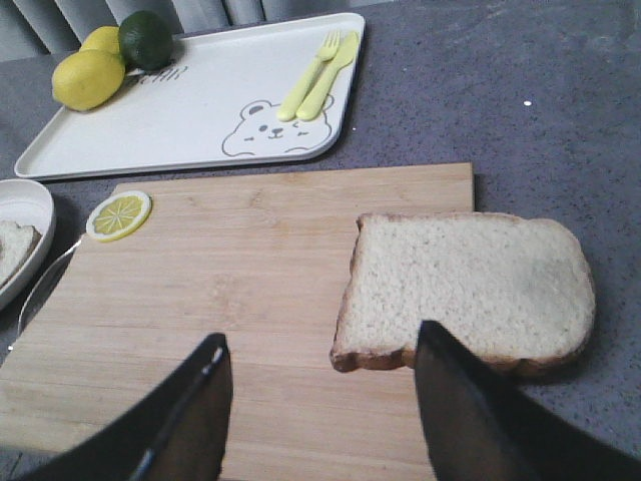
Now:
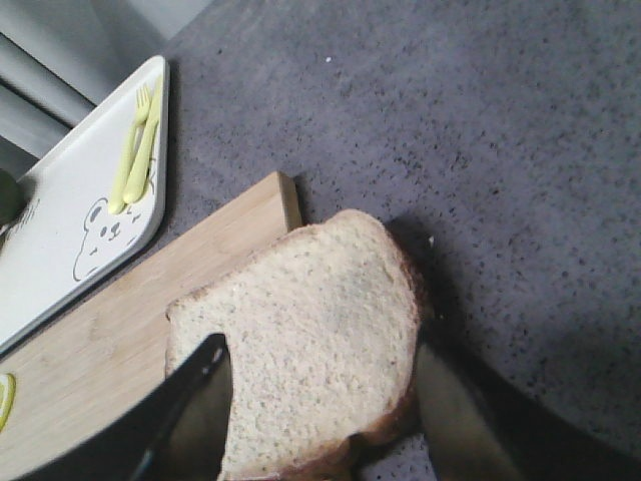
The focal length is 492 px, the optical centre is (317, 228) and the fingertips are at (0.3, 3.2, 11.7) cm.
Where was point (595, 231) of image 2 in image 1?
out of view
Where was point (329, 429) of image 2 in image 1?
[504, 348]
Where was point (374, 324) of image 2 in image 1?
[557, 301]
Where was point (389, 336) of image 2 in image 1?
[568, 312]
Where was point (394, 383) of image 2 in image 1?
[566, 341]
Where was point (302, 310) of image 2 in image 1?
[495, 268]
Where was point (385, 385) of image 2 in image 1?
[557, 340]
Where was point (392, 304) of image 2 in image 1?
[575, 294]
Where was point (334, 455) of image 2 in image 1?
[505, 365]
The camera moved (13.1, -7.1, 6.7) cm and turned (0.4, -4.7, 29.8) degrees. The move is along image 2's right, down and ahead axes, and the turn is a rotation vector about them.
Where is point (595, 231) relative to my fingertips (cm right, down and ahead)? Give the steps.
Match in image 1: out of view, so can't triangulate
Depth ≈ 18.6 cm
Right of the camera = (x - centre x) · depth / focal length = (595 - 317) · 18.6 / 492 = 10.5 cm
Down from the camera = (y - centre y) · depth / focal length = (231 - 228) · 18.6 / 492 = 0.1 cm
Offset = (right, down, depth) - fingertips = (10.5, 0.1, 18.6) - (0.3, 3.2, 11.7) = (10.2, -3.1, 6.9) cm
If I closed now, would that point be between the fingertips? no
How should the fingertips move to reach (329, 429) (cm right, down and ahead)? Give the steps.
Match in image 1: (504, 348)
Lens distortion: small
Without the rotation = (504, 348) rotated by (-0.4, 4.7, -29.8) degrees = (588, 232)
Disparity in x = 588 - 329 = 259 px
Pixels from centre = 588 - 317 = 271 px
Depth = (focal length · move right - pixels from centre · move ahead) / disparity = (492 · 13.1 - 271 · 6.7) / 259 = (6445.2 - 1815.7) / 259 = 4629.5 / 259 = 17.9 cm
Right of the camera = (x - centre x) · depth / focal length = (329 - 317) · 17.9 / 492 = 0.4 cm
Down from the camera = (y - centre y) · depth / focal length = (429 - 228) · 17.9 / 492 = 7.3 cm
Offset = (right, down, depth) - fingertips = (0.4, 7.3, 17.9) - (0.3, 3.2, 11.7) = (0.1, 4.1, 6.2) cm
If I closed now, would that point be between the fingertips? no
